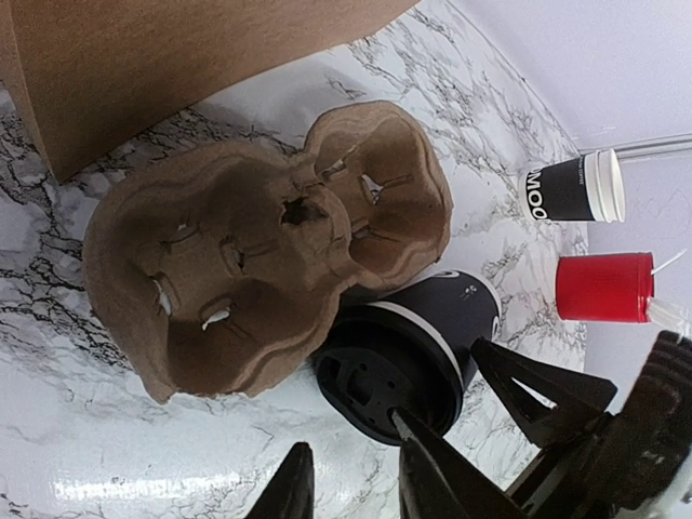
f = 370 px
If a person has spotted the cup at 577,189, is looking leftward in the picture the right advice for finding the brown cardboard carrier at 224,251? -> yes
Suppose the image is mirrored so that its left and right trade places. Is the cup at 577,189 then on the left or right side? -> left
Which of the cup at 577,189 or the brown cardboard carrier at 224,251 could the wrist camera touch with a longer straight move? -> the cup
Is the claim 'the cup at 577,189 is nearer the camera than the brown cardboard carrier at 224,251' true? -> no
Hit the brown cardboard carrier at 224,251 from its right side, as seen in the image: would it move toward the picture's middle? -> no
